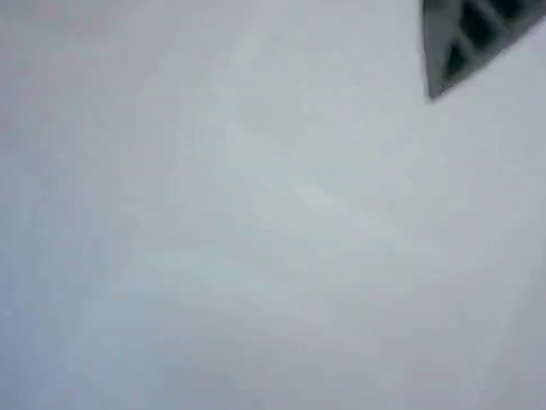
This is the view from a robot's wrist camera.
Find the depth of pixel (182,274).
0.191 m
how far away is pixel (72,342) from pixel (12,245)
0.044 m
Roughly how far is pixel (19,78) from pixel (207,166) in the actual scene?
0.075 m
what is distance of pixel (142,142) to the camera
0.183 m
